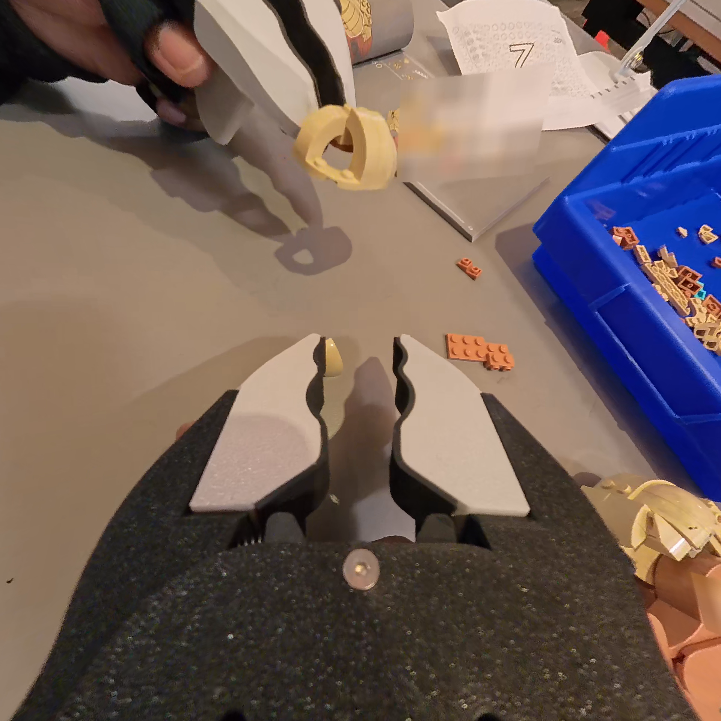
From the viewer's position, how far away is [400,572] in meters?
0.049

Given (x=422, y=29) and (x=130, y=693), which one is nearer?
(x=130, y=693)

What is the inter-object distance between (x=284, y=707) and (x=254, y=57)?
17.0 cm

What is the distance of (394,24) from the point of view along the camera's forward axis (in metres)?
0.257

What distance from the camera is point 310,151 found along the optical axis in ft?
0.381

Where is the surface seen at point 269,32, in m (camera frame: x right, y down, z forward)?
(-0.033, -0.119, 0.110)

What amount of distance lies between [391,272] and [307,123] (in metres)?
0.097

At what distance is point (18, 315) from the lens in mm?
142

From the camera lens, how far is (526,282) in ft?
0.712

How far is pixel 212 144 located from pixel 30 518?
228 mm

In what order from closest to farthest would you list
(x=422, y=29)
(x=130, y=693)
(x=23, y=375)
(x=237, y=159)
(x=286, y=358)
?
(x=130, y=693)
(x=286, y=358)
(x=23, y=375)
(x=237, y=159)
(x=422, y=29)

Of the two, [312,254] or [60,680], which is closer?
[60,680]

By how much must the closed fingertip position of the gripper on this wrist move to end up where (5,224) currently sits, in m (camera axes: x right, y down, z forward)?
(-0.184, -0.061, 0.013)

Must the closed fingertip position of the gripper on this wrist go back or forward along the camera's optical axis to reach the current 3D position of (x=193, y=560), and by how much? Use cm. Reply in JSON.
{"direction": "back", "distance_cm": 9.0}

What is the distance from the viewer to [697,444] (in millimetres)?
158

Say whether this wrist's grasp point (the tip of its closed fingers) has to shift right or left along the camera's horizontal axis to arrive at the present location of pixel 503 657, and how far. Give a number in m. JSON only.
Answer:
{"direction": "right", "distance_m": 0.020}

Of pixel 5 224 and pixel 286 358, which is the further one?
pixel 5 224

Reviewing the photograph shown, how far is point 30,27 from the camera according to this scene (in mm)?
146

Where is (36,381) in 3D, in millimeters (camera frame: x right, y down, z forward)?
(-144, 9, 134)

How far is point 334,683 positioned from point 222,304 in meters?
0.162

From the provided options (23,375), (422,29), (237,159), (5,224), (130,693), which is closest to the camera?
(130,693)

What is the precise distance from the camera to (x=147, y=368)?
146 millimetres

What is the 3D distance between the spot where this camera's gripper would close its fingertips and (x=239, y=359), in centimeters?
6.4

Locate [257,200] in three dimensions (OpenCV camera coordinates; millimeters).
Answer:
(-67, -104, 196)

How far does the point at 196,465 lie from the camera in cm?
7.0

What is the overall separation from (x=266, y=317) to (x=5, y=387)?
11.4 centimetres
